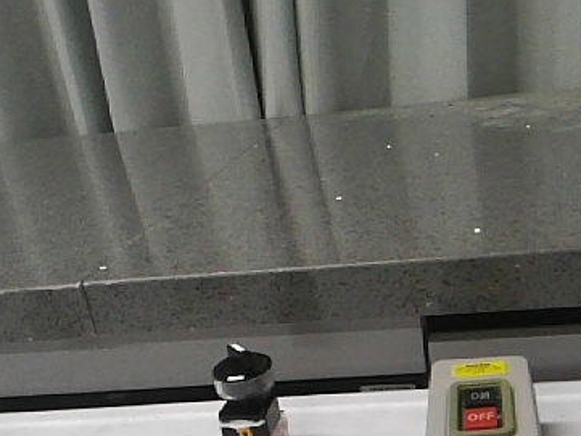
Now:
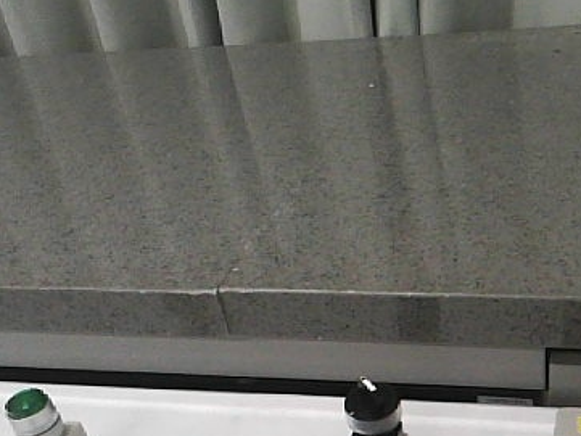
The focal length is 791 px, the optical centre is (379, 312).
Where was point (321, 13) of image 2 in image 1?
[209, 104]
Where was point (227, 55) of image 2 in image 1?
[116, 137]
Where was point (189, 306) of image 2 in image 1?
[51, 304]
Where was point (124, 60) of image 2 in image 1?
[11, 147]
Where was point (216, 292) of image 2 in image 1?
[80, 285]
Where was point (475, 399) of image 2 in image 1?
[358, 389]
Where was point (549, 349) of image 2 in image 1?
[424, 320]
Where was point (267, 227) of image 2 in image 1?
[141, 239]
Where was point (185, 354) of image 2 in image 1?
[50, 368]
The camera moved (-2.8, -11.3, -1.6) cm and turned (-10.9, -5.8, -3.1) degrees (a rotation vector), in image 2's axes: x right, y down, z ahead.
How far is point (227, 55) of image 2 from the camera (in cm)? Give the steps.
Match in image 1: (116, 137)
Lens distortion: small
Without the rotation = (116, 137) rotated by (10.9, 5.8, 3.1) degrees = (203, -35)
Parallax in y = -35 - 55 = -90 px
Pixels from centre = -35 - 312 = -347 px
Depth = (focal length * move down - pixels from centre * move ahead) / parallax = (791 * (-11.3) - (-347) * (-1.6)) / (-90) = (-8938.3 - 555.2) / (-90) = -9493.5 / (-90) = 105.5 cm
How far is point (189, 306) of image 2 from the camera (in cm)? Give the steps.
Match in image 1: (51, 304)
Lens distortion: small
Without the rotation = (51, 304) rotated by (10.9, 5.8, 3.1) degrees = (140, 139)
Parallax in y = 139 - 306 = -167 px
Pixels from centre = 139 - 312 = -173 px
Depth = (focal length * move down - pixels from centre * move ahead) / parallax = (791 * (-11.3) - (-173) * (-1.6)) / (-167) = (-8938.3 - 276.8) / (-167) = -9215.1 / (-167) = 55.2 cm
